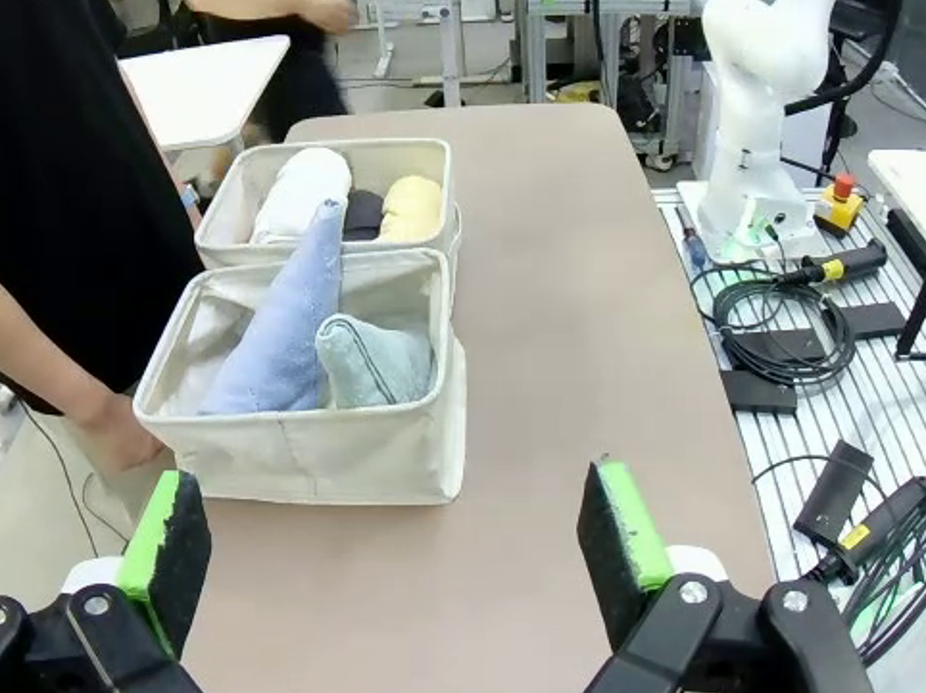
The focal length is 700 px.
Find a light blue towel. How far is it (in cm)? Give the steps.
Location: (375, 365)
Endpoints: (374, 327), (374, 406)
Size in the image = 406 - 327 = 79 px
Real size ≈ 6.4 cm
Distance from the camera = focal length · real size / size in the image = 700 · 6.4 / 79 = 56.7 cm
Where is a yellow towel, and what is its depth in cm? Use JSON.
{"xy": [414, 200], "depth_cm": 84.5}
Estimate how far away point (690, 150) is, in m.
2.52
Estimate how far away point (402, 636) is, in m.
0.53
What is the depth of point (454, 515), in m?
0.61
